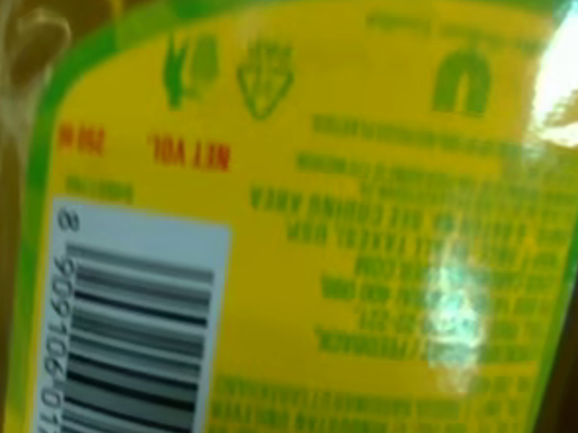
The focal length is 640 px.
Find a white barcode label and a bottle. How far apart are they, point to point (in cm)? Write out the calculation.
White barcode label: at (137, 262), depth: about 5.4 cm
Bottle: at (307, 106), depth: about 5.2 cm
Difference across the image: about 1.9 cm
Depth difference = 5.4 - 5.2 = 0.2 cm
Distance = sqrt(difference across the image^2 + depth difference^2) = sqrt(1.9^2 + 0.2^2) = 1.9 cm
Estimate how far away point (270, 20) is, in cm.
5.2
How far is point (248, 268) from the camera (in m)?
0.053
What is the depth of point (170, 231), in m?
0.053
